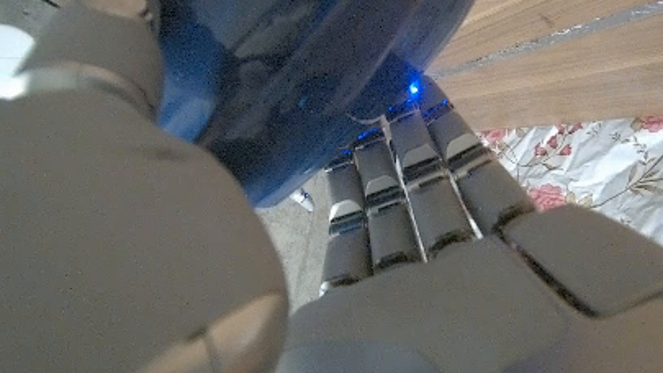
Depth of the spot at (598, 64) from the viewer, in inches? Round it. 15 in
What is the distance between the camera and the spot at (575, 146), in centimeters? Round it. 57 cm
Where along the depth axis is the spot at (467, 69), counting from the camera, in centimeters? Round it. 47 cm
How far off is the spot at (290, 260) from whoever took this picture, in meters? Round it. 1.05 m
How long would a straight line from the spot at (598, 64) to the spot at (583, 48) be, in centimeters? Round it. 4 cm
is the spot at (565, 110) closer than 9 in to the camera No
